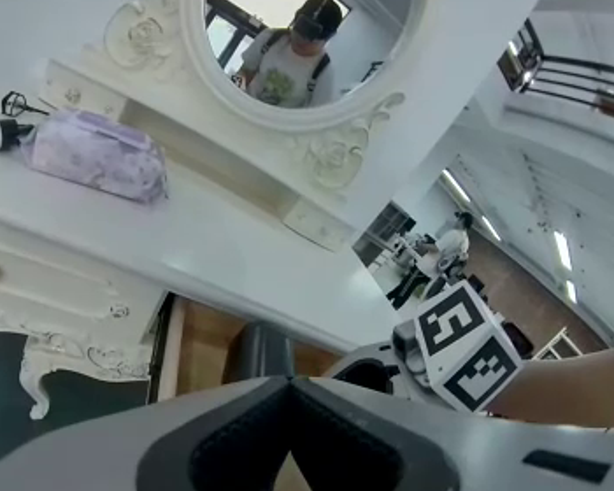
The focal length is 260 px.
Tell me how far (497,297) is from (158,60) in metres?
6.32

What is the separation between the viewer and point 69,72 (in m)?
0.30

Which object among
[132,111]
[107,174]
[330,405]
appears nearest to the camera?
[330,405]

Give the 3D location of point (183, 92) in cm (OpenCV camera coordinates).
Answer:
(-25.1, -32.3, 47.3)

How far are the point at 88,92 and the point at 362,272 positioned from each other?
0.70m

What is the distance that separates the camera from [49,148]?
19.6 cm

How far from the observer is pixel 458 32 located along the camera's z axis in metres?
0.56

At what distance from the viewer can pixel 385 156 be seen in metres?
0.69

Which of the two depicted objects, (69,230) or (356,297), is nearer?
(69,230)

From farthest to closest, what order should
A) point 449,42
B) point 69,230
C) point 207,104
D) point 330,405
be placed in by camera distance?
point 449,42 → point 207,104 → point 69,230 → point 330,405

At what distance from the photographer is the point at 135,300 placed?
264mm

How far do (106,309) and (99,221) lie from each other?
0.11 meters

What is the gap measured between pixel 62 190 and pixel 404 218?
4321 millimetres

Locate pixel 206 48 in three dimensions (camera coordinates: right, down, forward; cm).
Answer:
(-19.3, -39.9, 43.8)

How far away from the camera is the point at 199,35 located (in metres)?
0.42

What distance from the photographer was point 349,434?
68mm

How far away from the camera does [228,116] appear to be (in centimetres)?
52.2

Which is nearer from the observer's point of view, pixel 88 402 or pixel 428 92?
pixel 88 402

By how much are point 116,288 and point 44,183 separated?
14.2 cm

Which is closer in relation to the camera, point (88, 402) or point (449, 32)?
point (88, 402)

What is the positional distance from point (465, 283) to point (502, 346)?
0.06 metres

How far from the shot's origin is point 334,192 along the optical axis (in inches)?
27.35

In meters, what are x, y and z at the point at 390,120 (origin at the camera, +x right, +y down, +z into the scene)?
(0.217, -0.321, 0.639)
